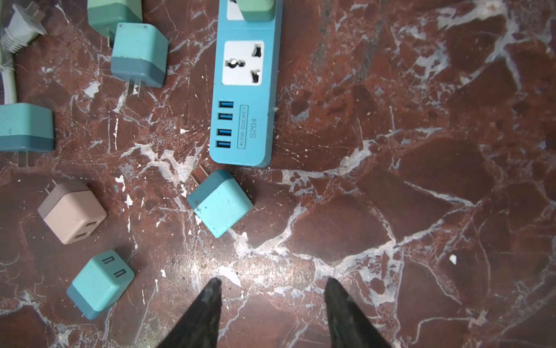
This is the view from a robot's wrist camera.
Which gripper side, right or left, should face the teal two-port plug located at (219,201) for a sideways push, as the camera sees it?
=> Left.
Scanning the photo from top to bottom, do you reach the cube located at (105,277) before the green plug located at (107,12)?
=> No.
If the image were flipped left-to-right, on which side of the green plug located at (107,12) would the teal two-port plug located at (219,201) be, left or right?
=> Left.
